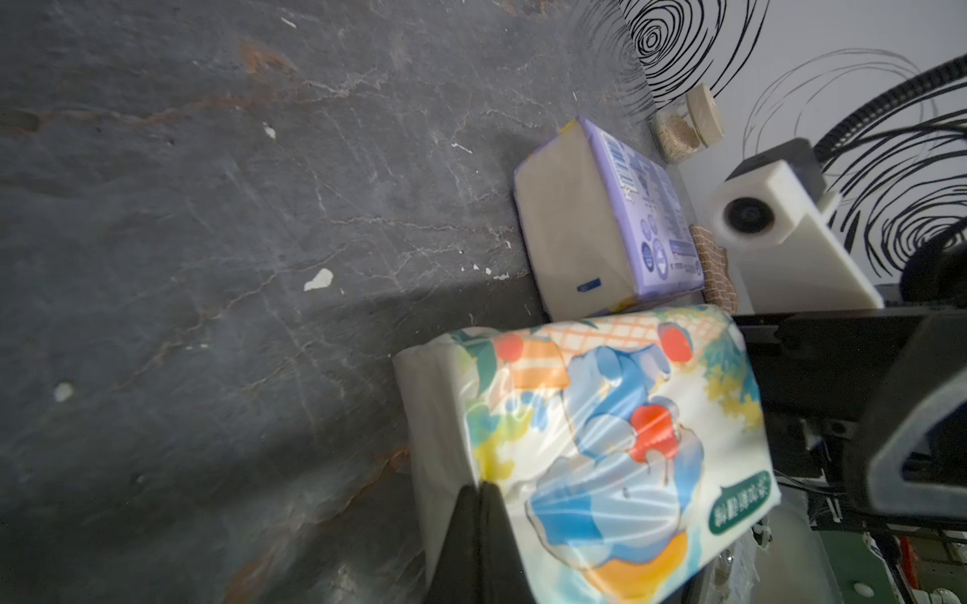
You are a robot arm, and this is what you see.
**Question:** I want to touch the elephant tissue pack near (602, 413). How should I move, in my own frame? Round it.
**Answer:** Right: 0.04 meters, up: 0.01 meters, forward: 0.02 meters

